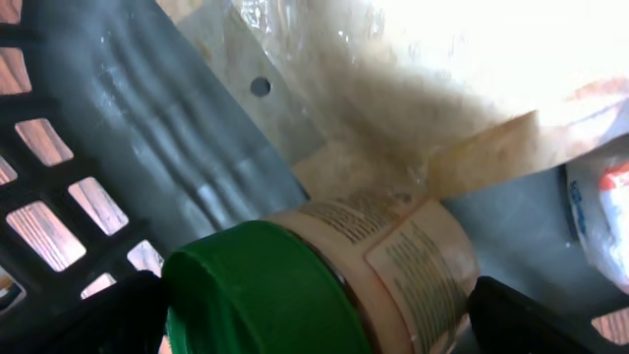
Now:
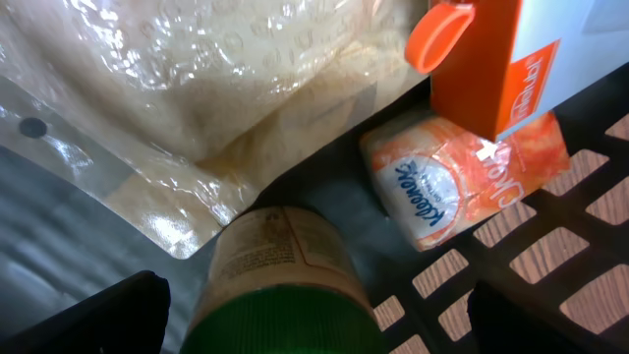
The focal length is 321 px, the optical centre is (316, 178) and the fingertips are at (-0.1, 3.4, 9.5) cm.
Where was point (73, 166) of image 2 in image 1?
[278, 129]
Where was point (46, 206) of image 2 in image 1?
[234, 158]
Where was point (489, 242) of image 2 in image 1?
out of view
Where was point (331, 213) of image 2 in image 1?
[497, 226]
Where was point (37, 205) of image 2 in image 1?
[227, 155]
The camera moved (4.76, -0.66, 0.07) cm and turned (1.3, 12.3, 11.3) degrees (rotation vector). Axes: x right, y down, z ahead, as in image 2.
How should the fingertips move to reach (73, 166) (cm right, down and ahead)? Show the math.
Same point in image 1: (278, 129)
Lens distortion: small
With the camera's turn undone = (278, 129) rotated by (-1.3, -12.3, -11.3) degrees = (197, 150)
Parallax in x = 197 - 73 = 124 px
Pixels from centre = 197 - 316 = -119 px
Depth = (focal length × move right - pixels from centre × move ahead) / parallax = (321 × 4.76 - (-119) × 0.07) / 124 = (1527.96 - (-8.33)) / 124 = 1536.29 / 124 = 12.4 cm
Right of the camera = (x - centre x) × depth / focal length = (73 - 316) × 12.4 / 321 = -9.4 cm
Down from the camera = (y - centre y) × depth / focal length = (166 - 178) × 12.4 / 321 = -0.5 cm
From the fingertips = (right, down, depth) - fingertips = (-9.4, -0.5, 12.4) - (-0.1, 3.4, 9.5) = (-9.3, -3.9, 2.9) cm
Is that point where the fingertips would close? no
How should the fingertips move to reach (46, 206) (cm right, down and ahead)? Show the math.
Same point in image 1: (234, 158)
Lens distortion: small
With the camera's turn undone = (234, 158) rotated by (-1.3, -12.3, -11.3) degrees = (154, 189)
Parallax in x = 154 - 46 = 108 px
Pixels from centre = 154 - 316 = -162 px
Depth = (focal length × move right - pixels from centre × move ahead) / parallax = (321 × 4.76 - (-162) × 0.07) / 108 = (1527.96 - (-11.34)) / 108 = 1539.3 / 108 = 14.3 cm
Right of the camera ≈ -12.2 cm
Down from the camera ≈ 1.3 cm
From the fingertips = (right, down, depth) - fingertips = (-12.2, 1.3, 14.3) - (-0.1, 3.4, 9.5) = (-12.1, -2.1, 4.8) cm
Is that point where the fingertips would close? no
